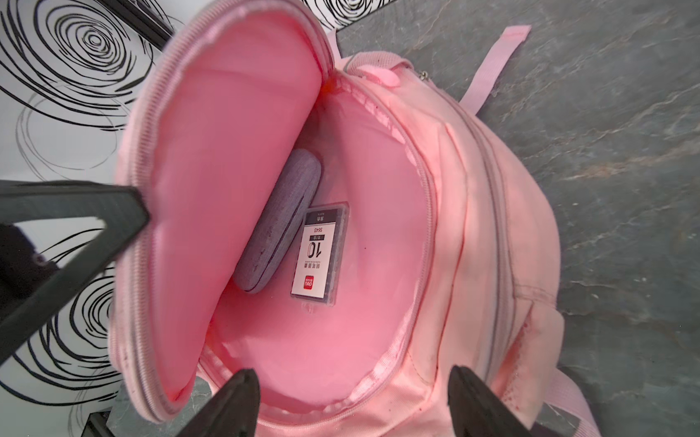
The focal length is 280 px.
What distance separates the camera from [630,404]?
16.3 centimetres

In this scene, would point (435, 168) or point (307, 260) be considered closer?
point (435, 168)

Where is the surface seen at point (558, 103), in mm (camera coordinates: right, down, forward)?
(187, -97, 249)

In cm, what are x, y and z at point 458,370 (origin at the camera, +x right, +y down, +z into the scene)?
(3.5, 4.6, 8.8)

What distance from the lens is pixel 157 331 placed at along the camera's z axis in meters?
0.133

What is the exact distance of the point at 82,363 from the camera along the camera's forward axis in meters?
0.523

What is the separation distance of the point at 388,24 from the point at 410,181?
1.175 feet

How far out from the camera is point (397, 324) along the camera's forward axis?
0.583 ft

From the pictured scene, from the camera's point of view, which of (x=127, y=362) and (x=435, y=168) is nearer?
(x=127, y=362)

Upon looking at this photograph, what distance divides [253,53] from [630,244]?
26.7 centimetres

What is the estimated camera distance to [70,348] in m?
0.510

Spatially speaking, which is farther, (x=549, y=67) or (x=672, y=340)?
(x=549, y=67)

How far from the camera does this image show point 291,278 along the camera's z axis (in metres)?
0.259

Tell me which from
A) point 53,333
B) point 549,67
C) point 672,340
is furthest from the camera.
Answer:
point 53,333

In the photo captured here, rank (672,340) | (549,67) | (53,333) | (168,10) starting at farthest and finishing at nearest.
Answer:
(168,10)
(53,333)
(549,67)
(672,340)

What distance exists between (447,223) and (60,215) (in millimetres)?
174

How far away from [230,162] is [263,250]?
0.129 m

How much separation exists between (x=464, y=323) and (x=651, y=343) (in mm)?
129

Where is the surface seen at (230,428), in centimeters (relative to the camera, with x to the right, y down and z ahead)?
(-3.2, 5.3, 7.3)

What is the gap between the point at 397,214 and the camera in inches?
7.68

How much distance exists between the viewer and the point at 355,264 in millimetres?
215

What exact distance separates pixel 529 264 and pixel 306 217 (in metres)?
0.187

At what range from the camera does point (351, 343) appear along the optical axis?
0.652ft
